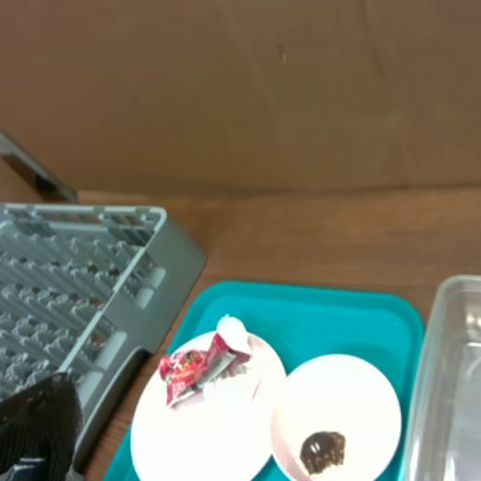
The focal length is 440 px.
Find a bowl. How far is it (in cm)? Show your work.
Position in the image: (337, 400)
Endpoints: (271, 417), (400, 417)
Span in pixels = 400 − 271 = 129 px
True span ≈ 11.5 cm
Distance from the camera = focal length × true span / span in pixels = 440 × 11.5 / 129 = 39.2 cm
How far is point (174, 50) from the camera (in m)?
0.535
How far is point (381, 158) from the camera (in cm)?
56.8
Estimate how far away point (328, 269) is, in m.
0.560
